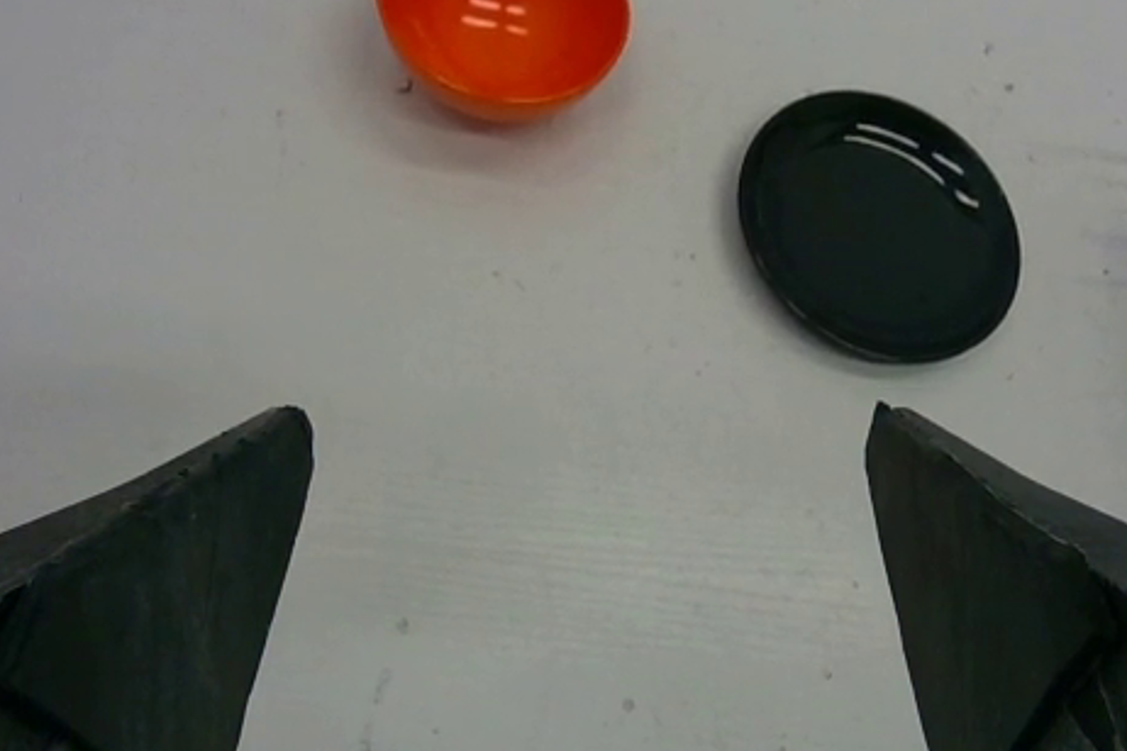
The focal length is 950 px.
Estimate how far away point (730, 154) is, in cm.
48.2
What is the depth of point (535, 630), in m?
0.373
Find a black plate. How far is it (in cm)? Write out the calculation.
Position in the image: (879, 230)
Edges: (772, 120), (987, 336)
Apparent span = √((987 − 772)² + (336 − 120)²) = 305 px
Physical span ≈ 14.8 cm
Distance from the camera = focal length × physical span / apparent span = 950 × 14.8 / 305 = 46.1 cm
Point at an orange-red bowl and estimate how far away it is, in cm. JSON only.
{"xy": [506, 15], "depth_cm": 45.3}
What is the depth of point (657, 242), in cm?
45.2
